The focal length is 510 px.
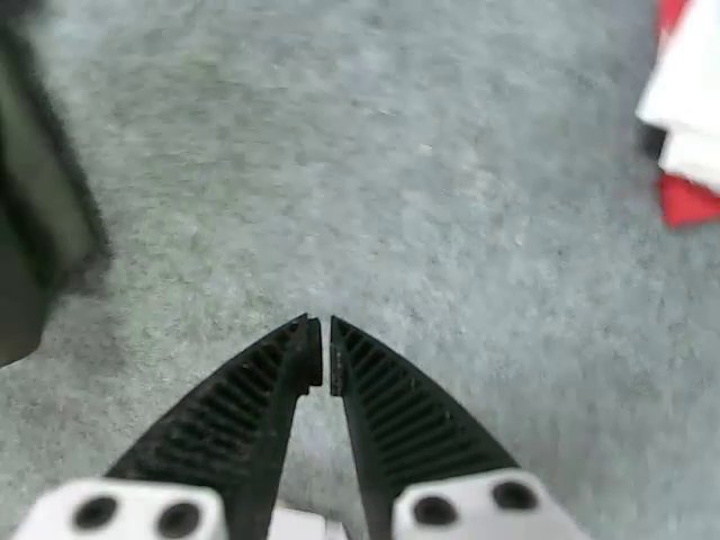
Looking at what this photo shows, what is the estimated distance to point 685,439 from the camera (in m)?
0.261

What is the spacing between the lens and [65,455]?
26.8 centimetres

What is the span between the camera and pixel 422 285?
242 mm

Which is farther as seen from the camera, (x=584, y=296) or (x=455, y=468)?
(x=584, y=296)

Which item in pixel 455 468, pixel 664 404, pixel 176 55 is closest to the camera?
pixel 455 468

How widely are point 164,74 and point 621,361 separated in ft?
0.822

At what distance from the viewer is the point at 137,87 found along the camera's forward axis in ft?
0.730

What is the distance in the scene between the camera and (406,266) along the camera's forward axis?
240 mm

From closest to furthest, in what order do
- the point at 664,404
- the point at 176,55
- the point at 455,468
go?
the point at 455,468 < the point at 176,55 < the point at 664,404

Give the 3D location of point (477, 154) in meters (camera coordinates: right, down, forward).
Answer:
(0.055, -0.048, 0.226)

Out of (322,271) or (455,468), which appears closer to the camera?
(455,468)

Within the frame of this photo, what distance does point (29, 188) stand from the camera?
0.223m

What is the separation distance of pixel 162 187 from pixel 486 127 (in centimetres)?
14.7

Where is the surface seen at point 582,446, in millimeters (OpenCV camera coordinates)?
(117, 94, 263)

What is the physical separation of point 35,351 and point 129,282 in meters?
0.062

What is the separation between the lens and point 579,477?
26.7 centimetres

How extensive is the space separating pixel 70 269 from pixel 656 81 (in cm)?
26.3

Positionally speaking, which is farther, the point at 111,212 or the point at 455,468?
the point at 111,212

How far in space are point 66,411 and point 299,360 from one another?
0.657ft

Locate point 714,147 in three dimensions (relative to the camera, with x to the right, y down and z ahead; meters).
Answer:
(0.138, -0.044, 0.195)

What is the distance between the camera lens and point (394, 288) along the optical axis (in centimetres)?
24.3

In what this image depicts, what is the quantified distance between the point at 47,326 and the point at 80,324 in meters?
0.016

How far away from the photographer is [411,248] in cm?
23.8
